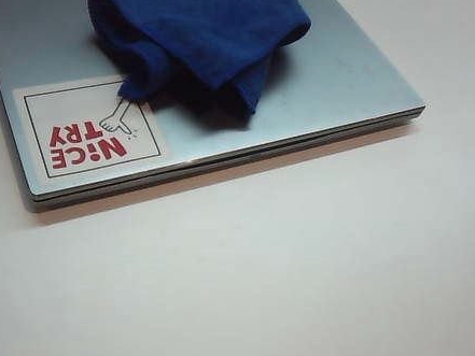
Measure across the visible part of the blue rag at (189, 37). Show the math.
True size ≈ 15.8 cm
Endpoints: (101, 37), (299, 37)
Size in pixels = 299 - 101 = 198 px
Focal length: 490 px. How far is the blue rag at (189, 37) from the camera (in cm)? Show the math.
Depth = focal length × true size / size in pixels = 490 × 15.8 / 198 = 39.1 cm
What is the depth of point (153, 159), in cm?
33.4
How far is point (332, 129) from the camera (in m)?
0.380
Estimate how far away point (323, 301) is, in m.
0.315
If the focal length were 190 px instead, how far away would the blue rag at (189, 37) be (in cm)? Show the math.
Depth = focal length × true size / size in pixels = 190 × 15.8 / 198 = 15.2 cm
